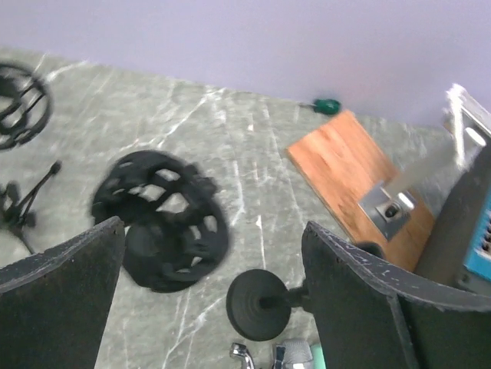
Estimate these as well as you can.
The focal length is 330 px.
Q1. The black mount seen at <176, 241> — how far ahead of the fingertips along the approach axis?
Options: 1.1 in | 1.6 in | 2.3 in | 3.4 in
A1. 1.6 in

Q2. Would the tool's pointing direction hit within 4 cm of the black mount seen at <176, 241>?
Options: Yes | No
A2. No

